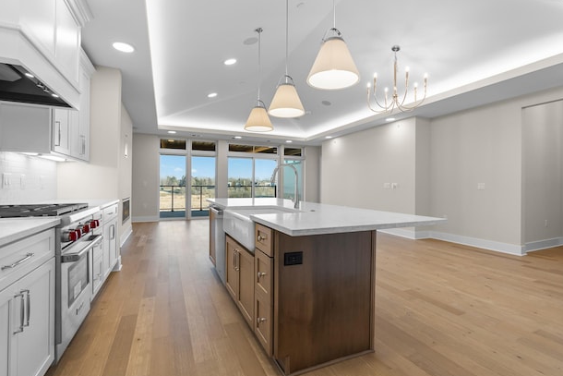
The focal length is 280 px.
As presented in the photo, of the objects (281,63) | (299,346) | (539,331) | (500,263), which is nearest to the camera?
(299,346)

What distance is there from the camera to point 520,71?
3.65 m

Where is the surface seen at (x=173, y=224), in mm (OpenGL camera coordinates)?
(-2924, -973, -7631)

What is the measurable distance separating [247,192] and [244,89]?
4.29 m

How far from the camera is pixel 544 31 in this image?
3.22 metres

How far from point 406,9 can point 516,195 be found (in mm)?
3466

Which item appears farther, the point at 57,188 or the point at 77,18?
the point at 57,188

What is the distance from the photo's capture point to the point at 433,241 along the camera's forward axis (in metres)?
5.50

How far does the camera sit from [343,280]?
1.75 meters

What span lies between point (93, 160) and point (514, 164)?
20.4 ft

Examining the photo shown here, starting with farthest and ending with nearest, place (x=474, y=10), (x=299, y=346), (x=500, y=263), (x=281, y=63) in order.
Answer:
1. (x=281, y=63)
2. (x=500, y=263)
3. (x=474, y=10)
4. (x=299, y=346)

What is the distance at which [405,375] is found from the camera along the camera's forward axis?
160 cm

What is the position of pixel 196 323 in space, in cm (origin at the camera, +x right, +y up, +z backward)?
(-67, -107, -222)

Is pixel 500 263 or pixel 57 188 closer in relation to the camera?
pixel 57 188

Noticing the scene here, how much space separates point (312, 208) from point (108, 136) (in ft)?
9.04

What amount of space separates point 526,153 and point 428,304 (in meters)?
3.85

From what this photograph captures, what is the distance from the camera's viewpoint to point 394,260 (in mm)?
4048

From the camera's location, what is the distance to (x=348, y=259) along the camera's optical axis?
5.79 ft

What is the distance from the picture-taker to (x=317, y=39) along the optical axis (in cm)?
419

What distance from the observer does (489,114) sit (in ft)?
16.1

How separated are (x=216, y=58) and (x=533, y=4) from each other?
12.8 feet

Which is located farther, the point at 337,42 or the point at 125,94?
the point at 125,94

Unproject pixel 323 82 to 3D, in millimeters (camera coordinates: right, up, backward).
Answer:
(309, 771, -2057)
